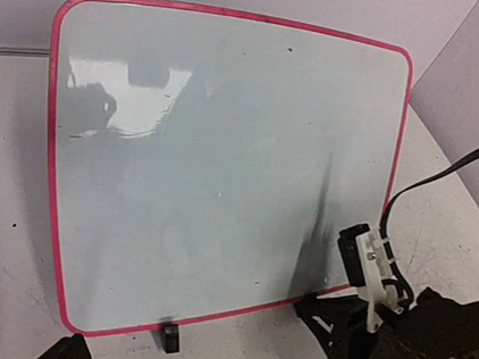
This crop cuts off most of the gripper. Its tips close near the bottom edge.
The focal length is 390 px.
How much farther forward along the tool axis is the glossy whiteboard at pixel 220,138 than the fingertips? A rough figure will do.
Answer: roughly 23 cm
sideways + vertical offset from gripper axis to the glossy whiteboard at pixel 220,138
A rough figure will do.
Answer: 1 cm left / 3 cm down
